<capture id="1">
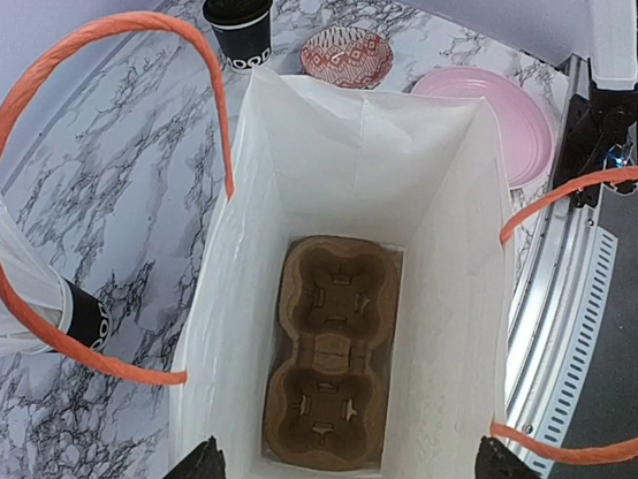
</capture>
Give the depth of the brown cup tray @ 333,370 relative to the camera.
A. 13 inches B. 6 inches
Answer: A
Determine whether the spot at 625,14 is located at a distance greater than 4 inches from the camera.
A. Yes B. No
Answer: A
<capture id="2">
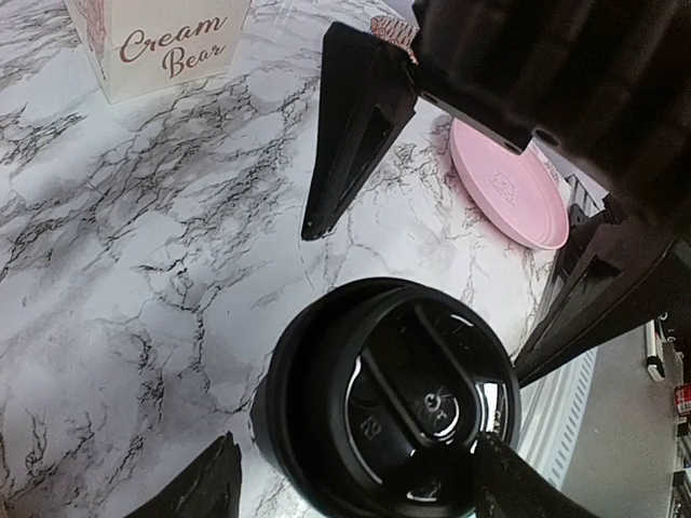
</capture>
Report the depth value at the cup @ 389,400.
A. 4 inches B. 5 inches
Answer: A
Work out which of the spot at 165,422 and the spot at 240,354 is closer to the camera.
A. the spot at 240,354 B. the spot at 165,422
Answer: B
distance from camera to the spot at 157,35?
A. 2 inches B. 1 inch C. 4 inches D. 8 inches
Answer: D
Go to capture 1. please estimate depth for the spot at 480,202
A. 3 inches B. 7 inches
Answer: B
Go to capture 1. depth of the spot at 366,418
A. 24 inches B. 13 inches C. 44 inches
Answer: B
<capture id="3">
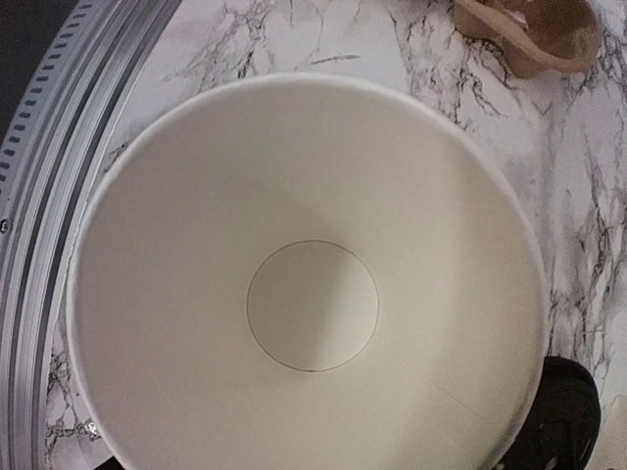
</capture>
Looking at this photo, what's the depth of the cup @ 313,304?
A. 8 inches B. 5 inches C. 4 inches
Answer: B
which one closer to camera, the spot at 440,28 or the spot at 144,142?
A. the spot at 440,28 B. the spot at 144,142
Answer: B
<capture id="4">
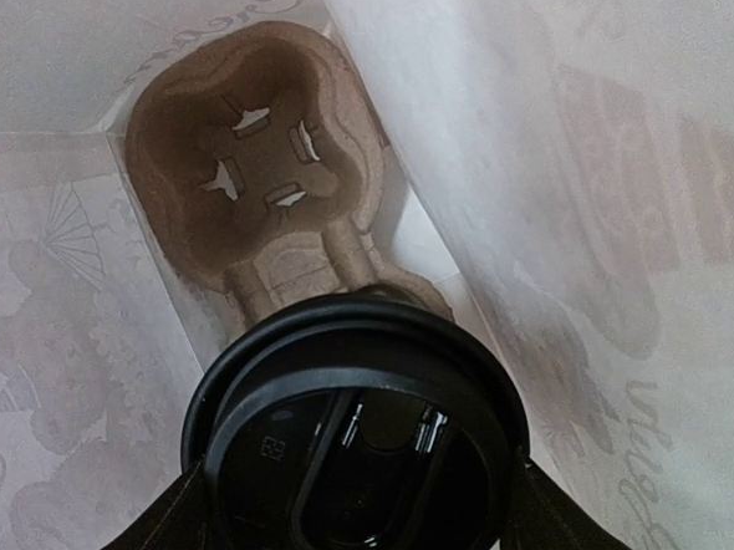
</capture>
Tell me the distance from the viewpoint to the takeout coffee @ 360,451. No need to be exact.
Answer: 3 inches
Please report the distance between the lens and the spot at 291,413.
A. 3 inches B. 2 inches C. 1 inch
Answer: A
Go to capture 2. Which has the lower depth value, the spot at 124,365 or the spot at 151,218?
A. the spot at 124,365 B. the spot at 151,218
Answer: A
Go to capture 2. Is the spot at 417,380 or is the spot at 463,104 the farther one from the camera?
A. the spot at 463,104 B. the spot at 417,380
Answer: A
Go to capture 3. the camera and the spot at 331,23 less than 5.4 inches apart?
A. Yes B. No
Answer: B
